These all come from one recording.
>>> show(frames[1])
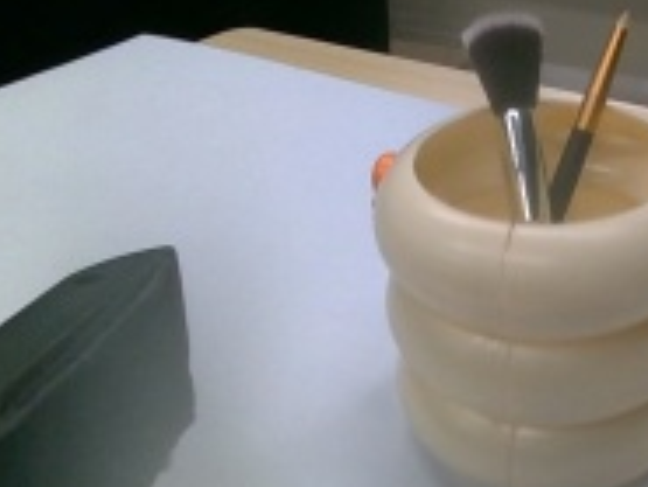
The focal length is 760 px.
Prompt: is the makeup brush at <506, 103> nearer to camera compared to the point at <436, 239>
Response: no

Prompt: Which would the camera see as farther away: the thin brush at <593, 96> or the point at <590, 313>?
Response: the thin brush at <593, 96>

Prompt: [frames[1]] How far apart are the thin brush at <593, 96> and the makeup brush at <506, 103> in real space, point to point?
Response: 1.1 inches

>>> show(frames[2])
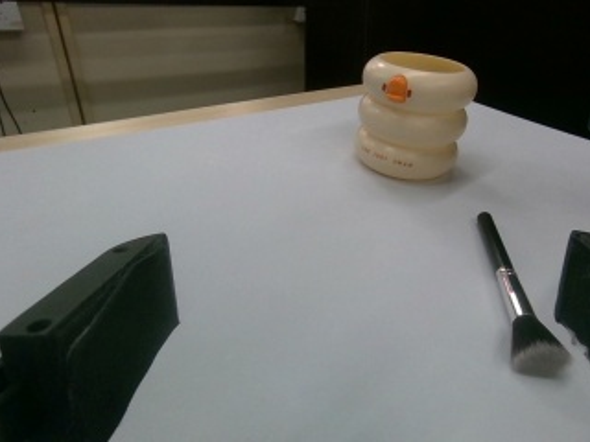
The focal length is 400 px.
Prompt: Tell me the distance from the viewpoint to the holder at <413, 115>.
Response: 13.2 inches

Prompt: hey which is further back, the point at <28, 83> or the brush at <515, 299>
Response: the point at <28, 83>

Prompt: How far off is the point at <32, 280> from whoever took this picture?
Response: 9.4 inches

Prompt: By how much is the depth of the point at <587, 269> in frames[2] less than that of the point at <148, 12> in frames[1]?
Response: 40.2 inches

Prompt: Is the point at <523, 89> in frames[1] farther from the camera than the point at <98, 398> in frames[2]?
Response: yes

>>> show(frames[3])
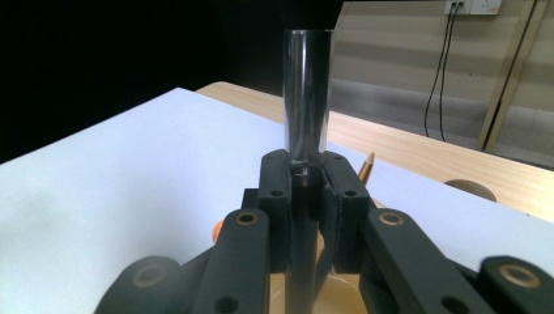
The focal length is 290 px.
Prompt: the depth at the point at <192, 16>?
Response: 36.5 inches

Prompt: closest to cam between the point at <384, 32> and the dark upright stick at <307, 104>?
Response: the dark upright stick at <307, 104>

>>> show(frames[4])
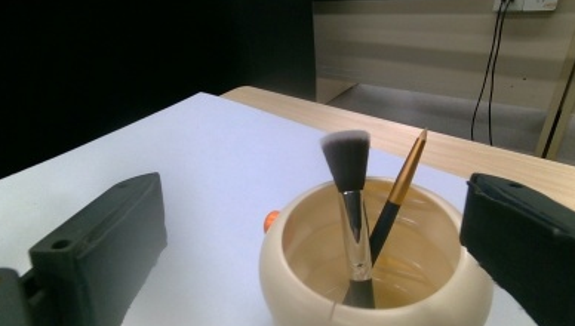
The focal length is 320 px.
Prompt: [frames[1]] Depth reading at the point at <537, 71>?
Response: 9.2 inches

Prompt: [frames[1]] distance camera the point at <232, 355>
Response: 12.6 inches

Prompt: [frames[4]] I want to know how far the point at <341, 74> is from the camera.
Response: 66.4 inches

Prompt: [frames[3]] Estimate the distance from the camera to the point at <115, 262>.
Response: 10.1 inches

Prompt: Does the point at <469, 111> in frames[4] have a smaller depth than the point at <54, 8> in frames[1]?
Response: no

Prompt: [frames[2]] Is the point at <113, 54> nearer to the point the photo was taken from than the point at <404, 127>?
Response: no

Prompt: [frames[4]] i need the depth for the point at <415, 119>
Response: 62.4 inches

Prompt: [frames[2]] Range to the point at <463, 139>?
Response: 18.6 inches

